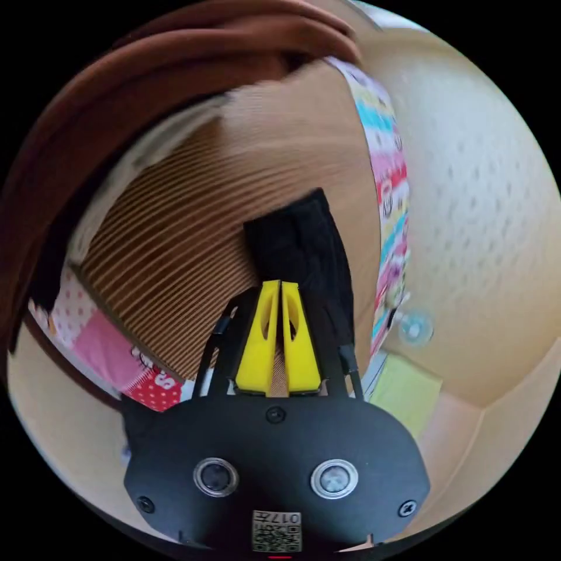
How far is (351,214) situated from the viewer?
0.399 metres

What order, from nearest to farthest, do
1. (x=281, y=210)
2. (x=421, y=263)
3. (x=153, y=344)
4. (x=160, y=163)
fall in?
1. (x=160, y=163)
2. (x=153, y=344)
3. (x=281, y=210)
4. (x=421, y=263)

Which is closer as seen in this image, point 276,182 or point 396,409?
point 276,182

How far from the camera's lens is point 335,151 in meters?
0.293

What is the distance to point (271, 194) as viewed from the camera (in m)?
0.231

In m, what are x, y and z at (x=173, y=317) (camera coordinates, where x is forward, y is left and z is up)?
(0.186, 0.140, -0.040)

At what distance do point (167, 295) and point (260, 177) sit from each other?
203 millimetres

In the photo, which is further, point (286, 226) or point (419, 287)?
point (419, 287)

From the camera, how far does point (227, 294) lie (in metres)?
0.231

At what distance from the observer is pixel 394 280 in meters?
0.883

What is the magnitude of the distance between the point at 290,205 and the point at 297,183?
4.8cm

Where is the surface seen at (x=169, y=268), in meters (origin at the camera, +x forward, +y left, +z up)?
(0.169, 0.134, 0.021)

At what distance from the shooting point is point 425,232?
87.3cm

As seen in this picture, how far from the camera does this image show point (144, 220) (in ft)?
0.436

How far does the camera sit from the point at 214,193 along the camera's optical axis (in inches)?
6.95

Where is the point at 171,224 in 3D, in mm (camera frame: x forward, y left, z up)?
(156, 126, 70)

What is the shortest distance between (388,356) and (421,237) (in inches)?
65.32

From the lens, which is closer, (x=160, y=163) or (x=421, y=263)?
(x=160, y=163)

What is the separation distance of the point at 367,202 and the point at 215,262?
0.497m

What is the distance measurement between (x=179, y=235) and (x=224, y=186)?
83 mm

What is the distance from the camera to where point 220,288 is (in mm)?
221

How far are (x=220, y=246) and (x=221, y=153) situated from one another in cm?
12.5

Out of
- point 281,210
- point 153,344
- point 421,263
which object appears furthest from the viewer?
point 421,263
